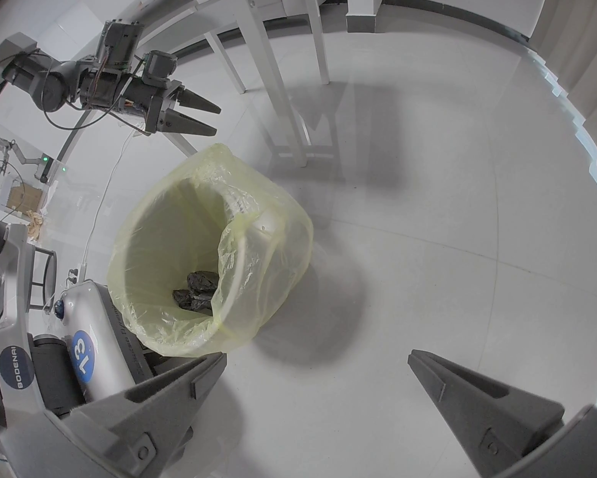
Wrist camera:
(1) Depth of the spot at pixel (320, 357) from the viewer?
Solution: Approximately 36.0 centimeters.
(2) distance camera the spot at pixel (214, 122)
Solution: Approximately 67.7 centimeters.
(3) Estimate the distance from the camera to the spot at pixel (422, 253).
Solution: Approximately 36.6 centimeters.
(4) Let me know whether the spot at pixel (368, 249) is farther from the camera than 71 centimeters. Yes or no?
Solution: No.
